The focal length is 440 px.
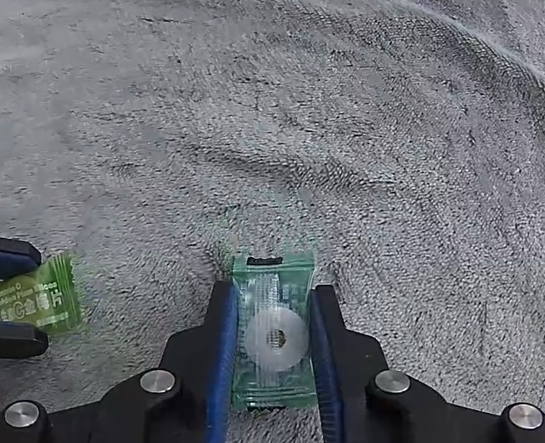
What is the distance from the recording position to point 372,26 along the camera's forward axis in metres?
0.167

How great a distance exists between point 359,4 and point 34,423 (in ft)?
0.613

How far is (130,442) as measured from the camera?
0.209ft

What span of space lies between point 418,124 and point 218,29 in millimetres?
89

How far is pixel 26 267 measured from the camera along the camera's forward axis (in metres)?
0.126

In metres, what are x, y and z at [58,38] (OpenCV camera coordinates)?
(-0.097, -0.081, 0.172)

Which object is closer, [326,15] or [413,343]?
[413,343]

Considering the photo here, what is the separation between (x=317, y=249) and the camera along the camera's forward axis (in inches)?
5.46

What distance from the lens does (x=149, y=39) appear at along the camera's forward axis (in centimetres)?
16.9

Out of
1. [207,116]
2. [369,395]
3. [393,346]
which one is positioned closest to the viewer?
[369,395]

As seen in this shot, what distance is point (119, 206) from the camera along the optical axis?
0.145m

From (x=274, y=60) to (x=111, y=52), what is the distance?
0.225 ft

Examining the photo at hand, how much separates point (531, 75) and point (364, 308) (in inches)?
4.71

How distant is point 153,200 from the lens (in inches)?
5.73

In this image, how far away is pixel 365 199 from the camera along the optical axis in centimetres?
14.4

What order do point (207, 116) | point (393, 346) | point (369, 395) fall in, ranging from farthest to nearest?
point (207, 116)
point (393, 346)
point (369, 395)

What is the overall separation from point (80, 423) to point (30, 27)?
0.186 meters

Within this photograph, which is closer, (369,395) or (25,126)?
(369,395)

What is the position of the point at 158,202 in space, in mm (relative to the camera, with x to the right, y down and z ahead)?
(-38, -6, 145)

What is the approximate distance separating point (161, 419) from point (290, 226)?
0.264 ft

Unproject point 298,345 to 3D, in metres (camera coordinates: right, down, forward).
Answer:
(0.007, 0.034, 0.119)

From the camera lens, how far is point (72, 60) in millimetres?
167

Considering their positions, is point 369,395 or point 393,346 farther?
point 393,346
